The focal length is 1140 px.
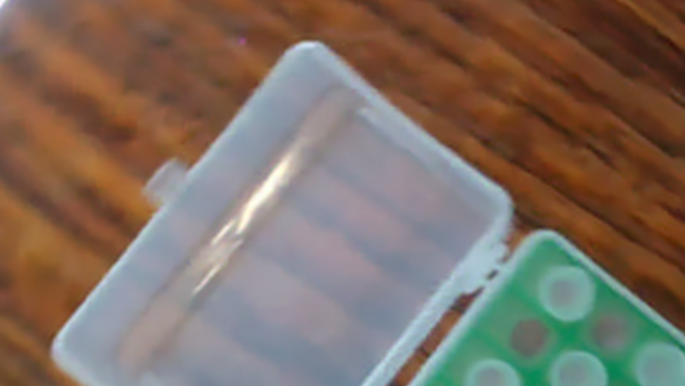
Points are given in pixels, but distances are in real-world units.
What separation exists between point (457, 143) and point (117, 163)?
0.457 feet

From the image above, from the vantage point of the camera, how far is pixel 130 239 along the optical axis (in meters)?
0.483

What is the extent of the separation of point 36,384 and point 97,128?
0.107m

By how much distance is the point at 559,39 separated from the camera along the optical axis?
47.0 centimetres

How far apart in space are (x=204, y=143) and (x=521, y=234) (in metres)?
0.136

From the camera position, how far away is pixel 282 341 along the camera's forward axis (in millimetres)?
470

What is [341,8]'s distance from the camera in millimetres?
481

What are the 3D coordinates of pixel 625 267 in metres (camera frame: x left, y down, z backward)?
(-0.115, 0.030, -0.459)

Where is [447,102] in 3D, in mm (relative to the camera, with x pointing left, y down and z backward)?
(-43, -37, -473)

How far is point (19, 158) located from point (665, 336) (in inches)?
11.20

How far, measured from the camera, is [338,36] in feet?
1.574

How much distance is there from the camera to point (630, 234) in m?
0.460

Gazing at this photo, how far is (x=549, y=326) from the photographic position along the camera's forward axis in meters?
0.327

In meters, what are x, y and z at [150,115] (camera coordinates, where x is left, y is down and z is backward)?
(0.078, -0.031, -0.485)

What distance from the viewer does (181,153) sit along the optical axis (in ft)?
1.583

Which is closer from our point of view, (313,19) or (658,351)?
(658,351)

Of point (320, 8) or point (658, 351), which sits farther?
point (320, 8)

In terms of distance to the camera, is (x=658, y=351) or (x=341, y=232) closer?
(x=658, y=351)

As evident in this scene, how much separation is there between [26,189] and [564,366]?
25.9 centimetres

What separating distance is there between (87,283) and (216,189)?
66mm

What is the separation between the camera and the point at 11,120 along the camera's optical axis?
49.1 cm
